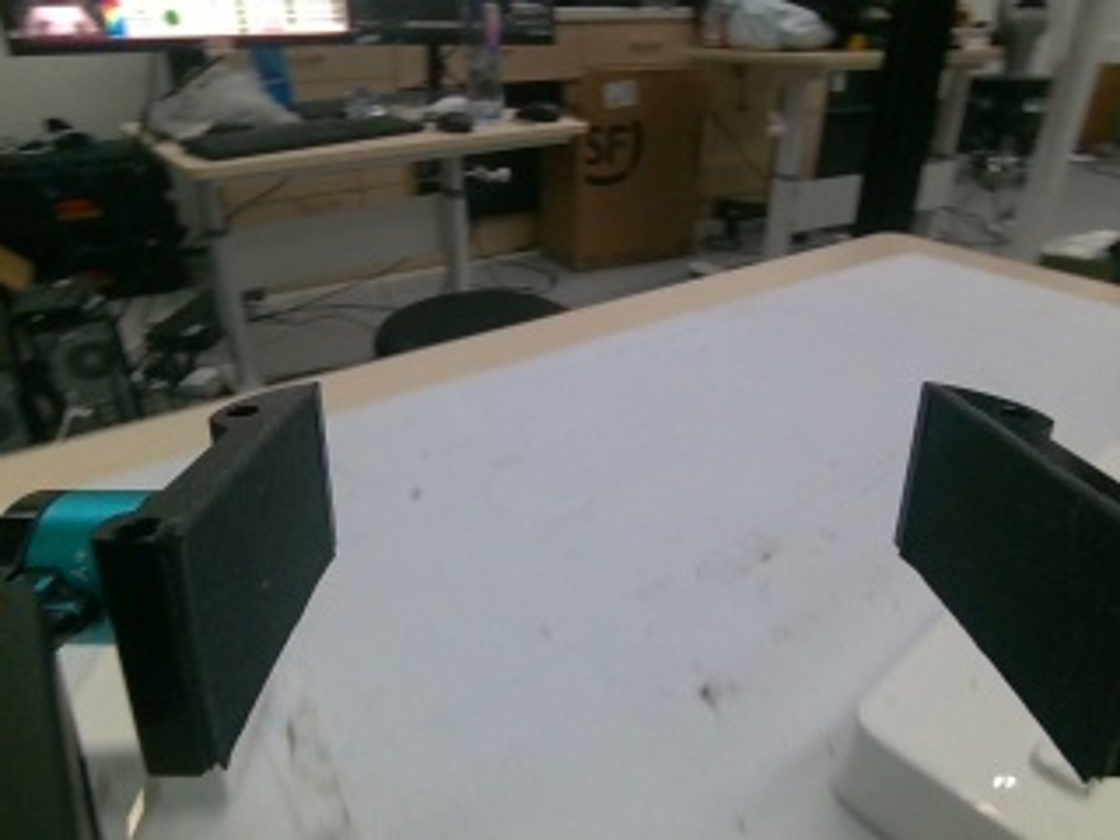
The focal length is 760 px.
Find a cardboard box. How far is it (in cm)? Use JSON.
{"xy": [617, 183], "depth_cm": 268.8}
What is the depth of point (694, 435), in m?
0.381
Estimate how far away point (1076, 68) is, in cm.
184.6
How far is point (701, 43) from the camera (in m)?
2.426
